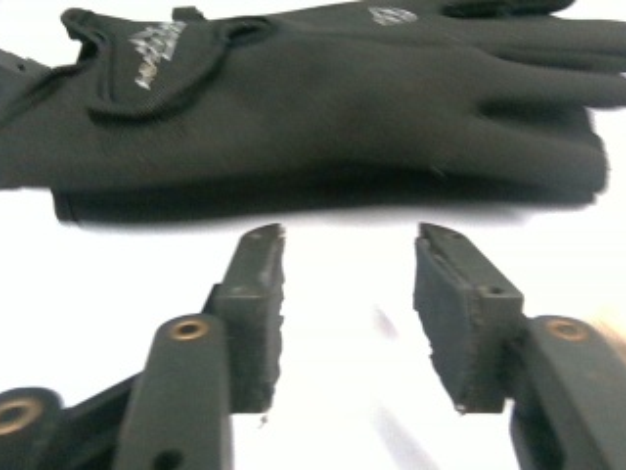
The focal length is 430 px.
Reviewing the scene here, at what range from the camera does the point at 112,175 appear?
0.14 meters

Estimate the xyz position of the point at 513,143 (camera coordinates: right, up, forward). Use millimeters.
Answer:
(68, 31, 144)

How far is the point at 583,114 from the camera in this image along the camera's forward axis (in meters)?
0.16

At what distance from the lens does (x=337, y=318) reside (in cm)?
12.9

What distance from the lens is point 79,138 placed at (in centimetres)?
13.9

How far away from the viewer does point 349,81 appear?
13.6 centimetres

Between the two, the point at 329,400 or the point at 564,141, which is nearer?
the point at 329,400

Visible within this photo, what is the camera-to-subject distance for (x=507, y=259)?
0.13 m

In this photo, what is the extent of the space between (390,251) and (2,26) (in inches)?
8.31

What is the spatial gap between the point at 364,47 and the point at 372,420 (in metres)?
0.12

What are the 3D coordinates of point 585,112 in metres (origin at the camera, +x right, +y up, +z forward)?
(0.104, 0.047, 0.161)

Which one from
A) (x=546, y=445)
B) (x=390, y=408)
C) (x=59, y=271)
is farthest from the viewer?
(x=59, y=271)

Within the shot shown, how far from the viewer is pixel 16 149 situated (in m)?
0.14

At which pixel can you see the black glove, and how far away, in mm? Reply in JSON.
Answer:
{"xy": [292, 118], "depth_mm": 138}

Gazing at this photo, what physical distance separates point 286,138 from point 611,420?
4.41 inches

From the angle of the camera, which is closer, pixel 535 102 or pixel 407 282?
pixel 407 282

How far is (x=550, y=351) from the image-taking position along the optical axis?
6.2 cm
